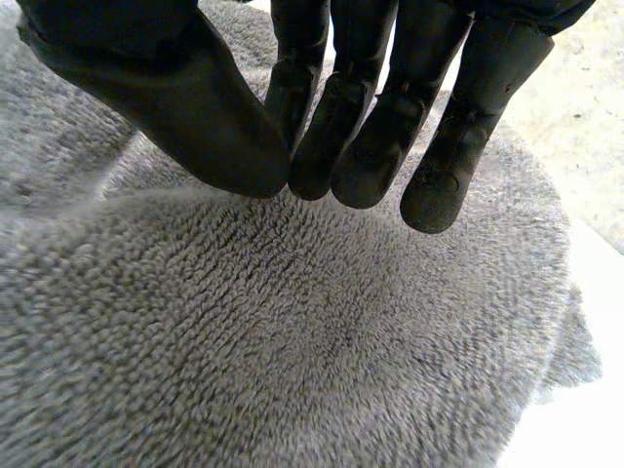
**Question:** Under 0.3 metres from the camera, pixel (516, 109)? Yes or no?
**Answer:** no

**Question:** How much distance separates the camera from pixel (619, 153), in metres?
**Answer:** 0.497 metres

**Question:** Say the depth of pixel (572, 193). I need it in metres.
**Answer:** 0.538 metres

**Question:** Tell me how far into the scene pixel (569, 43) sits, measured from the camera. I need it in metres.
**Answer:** 0.555 metres

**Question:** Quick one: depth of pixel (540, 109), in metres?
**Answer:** 0.582 metres

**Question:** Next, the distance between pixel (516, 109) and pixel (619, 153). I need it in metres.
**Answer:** 0.166 metres

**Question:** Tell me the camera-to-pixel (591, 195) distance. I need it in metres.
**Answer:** 0.519 metres

